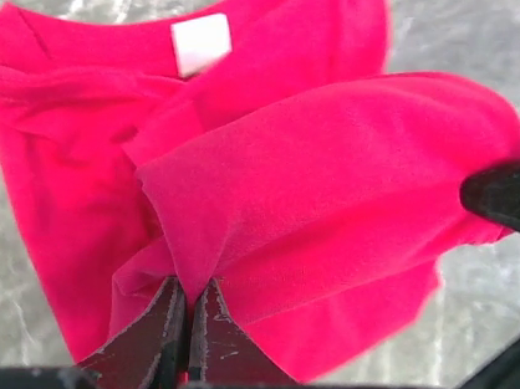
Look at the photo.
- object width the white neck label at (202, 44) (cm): 3
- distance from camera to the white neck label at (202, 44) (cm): 23
